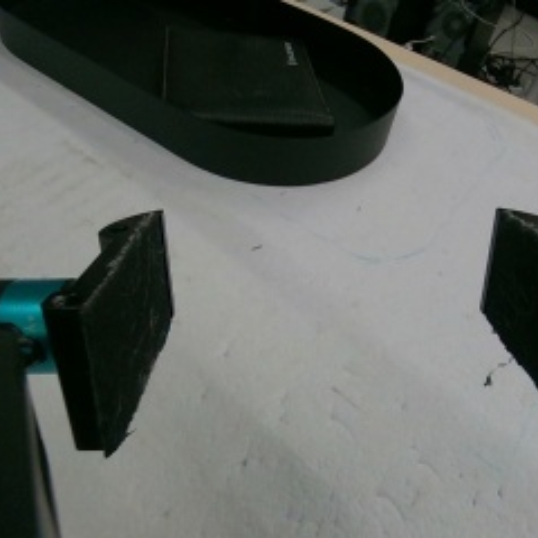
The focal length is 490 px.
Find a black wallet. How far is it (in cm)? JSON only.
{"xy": [240, 79], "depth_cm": 29.4}
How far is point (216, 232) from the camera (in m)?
0.23
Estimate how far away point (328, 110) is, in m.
0.28
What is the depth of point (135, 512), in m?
0.15
